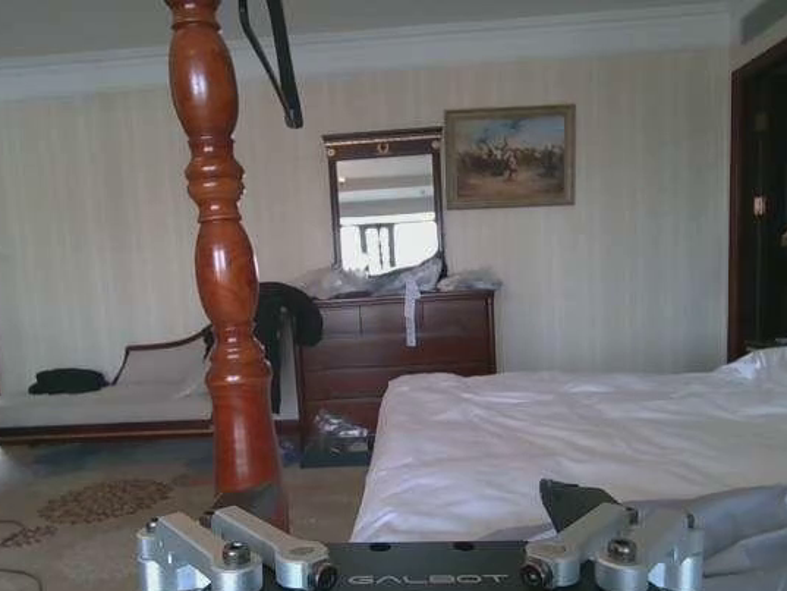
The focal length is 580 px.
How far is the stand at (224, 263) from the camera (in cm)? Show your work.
Actual size: about 7.3 cm
Edge pixels: (196, 267), (254, 260)
Size in pixels = sqrt((254 - 196)^2 + (267 - 260)^2) = 58 px
Distance = focal length * actual size / size in pixels = 580 * 7.3 / 58 = 73.0 cm
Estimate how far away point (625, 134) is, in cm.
362.8
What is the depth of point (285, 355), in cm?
341.3
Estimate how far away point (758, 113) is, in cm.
344.5
